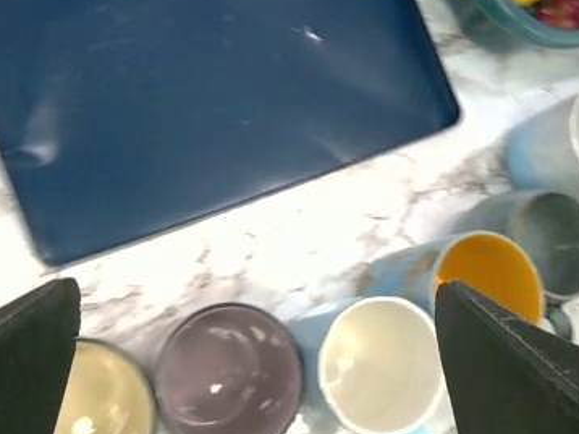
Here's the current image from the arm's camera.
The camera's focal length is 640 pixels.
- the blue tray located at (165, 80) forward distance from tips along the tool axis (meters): 0.302
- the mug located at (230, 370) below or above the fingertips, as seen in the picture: below
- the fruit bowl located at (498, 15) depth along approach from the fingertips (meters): 0.353
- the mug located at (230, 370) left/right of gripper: left
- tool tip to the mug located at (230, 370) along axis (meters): 0.110
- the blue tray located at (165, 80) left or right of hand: left
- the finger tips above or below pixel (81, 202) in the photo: below
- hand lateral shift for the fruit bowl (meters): 0.175 to the right
